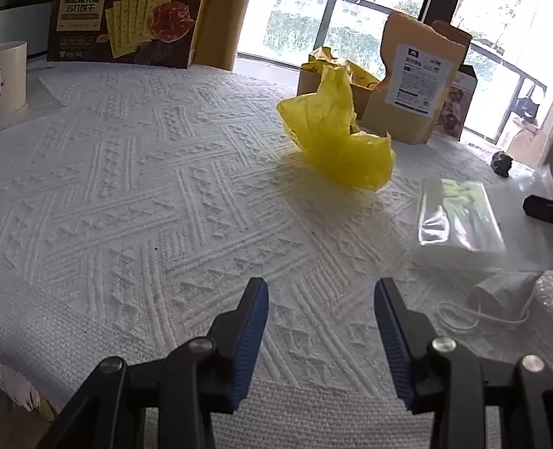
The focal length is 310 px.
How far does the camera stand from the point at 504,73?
5.307 ft

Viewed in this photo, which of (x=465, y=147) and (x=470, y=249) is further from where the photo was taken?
(x=465, y=147)

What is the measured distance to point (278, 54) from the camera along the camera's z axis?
2.07m

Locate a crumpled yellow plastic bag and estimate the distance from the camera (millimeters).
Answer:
(338, 135), 244 millimeters

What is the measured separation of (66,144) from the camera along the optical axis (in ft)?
0.77

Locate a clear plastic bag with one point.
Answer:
(460, 215)

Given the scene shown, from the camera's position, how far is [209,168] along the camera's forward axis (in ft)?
0.83

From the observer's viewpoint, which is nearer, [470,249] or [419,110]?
[470,249]

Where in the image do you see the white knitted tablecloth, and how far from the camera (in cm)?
[121, 215], 18.6 cm

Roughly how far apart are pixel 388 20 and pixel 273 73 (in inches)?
69.42

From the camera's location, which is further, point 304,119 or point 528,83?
point 528,83

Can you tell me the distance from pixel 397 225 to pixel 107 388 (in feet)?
0.76

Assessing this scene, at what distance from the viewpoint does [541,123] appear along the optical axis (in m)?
1.54

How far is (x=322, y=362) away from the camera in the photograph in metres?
0.14

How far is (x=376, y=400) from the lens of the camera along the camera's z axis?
4.77 inches

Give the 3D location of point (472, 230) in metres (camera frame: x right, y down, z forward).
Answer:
(0.150, 0.006, 0.204)

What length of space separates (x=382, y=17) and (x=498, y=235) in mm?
2153

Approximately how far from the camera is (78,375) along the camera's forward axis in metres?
0.10

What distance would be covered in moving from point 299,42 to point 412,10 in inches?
33.91

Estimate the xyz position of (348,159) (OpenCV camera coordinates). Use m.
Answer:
(0.061, -0.055, 0.254)

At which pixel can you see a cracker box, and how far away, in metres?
(132, 8), 0.423 metres

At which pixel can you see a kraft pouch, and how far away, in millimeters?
(416, 84), 383 millimeters

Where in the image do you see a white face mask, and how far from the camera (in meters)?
(500,294), 0.187 meters
